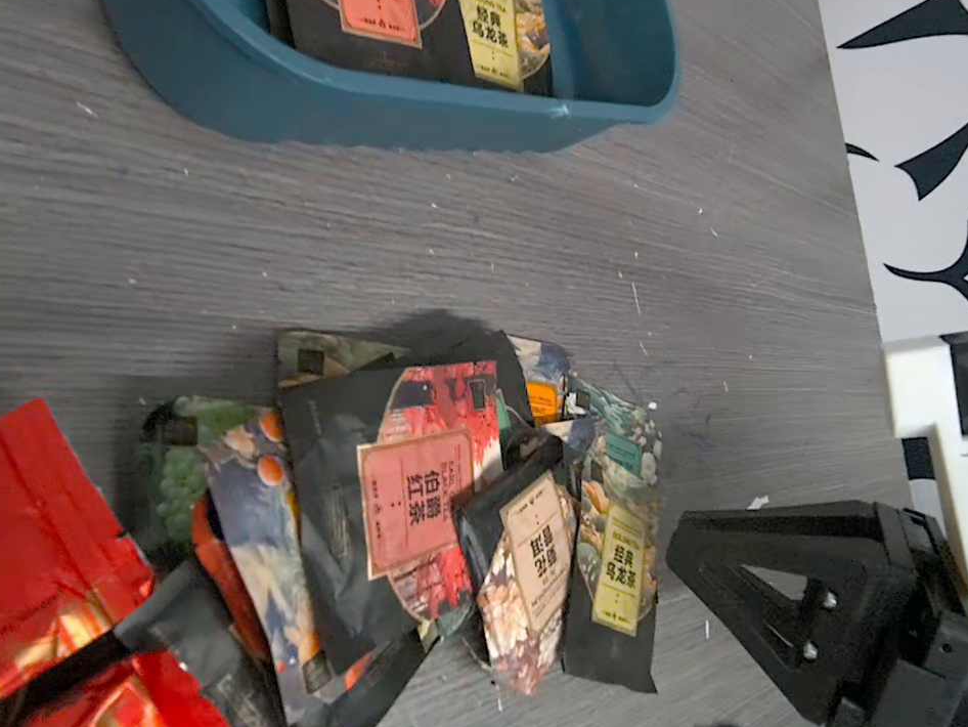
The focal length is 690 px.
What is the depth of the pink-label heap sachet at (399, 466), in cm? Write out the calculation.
Physical span ≈ 7.9 cm
Edge pixels: (385, 367), (424, 626)
Span in pixels = √((424 − 385)² + (626 − 367)²) = 262 px
Depth = focal length × physical span ÷ span in pixels = 690 × 7.9 ÷ 262 = 20.8 cm
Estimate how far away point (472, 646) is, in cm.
25.9
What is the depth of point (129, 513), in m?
0.192
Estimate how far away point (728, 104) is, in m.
0.510
